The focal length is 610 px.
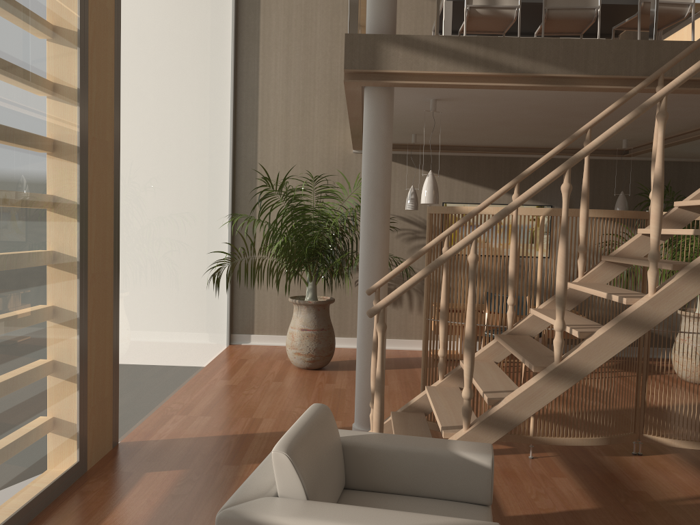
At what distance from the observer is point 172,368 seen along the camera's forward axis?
17.1 ft

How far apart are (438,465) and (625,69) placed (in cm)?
278

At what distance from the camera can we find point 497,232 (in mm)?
7315

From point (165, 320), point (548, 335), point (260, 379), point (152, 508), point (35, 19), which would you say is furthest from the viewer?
point (548, 335)

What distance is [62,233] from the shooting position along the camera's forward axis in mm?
3209

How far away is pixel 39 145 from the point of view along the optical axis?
2.95 meters

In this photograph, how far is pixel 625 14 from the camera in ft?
17.3

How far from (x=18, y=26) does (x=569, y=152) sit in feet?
19.8

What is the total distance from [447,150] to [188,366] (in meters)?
3.85

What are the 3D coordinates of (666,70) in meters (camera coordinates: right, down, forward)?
(1.92, -1.16, 3.67)

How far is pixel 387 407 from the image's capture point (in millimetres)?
5029

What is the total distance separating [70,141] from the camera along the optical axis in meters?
3.26

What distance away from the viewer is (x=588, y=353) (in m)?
2.83

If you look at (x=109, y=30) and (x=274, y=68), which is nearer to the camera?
(x=109, y=30)

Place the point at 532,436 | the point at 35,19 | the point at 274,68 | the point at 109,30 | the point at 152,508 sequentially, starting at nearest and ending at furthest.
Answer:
1. the point at 35,19
2. the point at 152,508
3. the point at 109,30
4. the point at 532,436
5. the point at 274,68

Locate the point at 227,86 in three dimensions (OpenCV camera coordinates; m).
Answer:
(-1.40, -2.02, 6.96)

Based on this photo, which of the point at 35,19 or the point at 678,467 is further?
the point at 678,467

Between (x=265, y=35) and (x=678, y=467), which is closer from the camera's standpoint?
(x=678, y=467)

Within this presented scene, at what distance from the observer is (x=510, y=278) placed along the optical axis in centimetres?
376

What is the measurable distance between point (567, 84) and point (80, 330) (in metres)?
3.31

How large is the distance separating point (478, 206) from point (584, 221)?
0.65 metres

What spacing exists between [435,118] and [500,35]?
1.20 metres

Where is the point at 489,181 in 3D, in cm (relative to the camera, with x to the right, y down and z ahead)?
(167, -97, 729)
